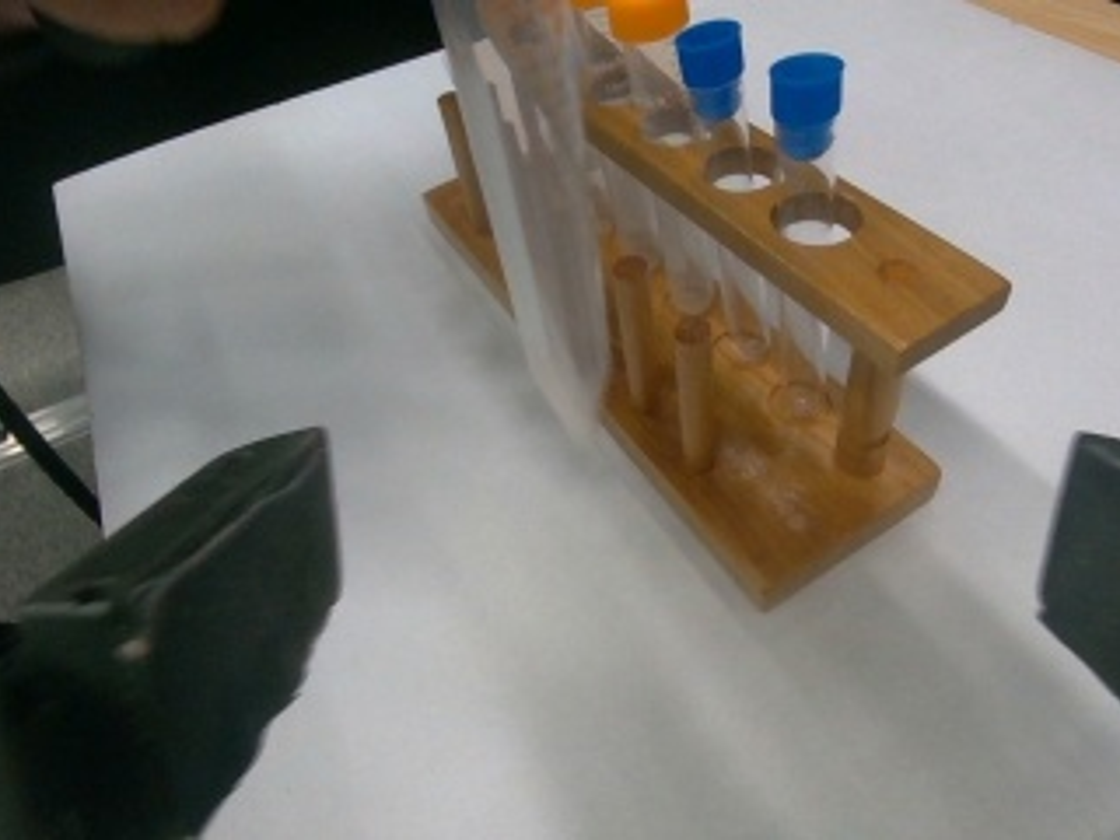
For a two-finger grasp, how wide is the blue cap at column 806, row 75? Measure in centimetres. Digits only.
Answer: 1.5
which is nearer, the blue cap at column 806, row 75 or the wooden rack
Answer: blue cap
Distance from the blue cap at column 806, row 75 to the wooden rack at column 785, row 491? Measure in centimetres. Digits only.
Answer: 11.2
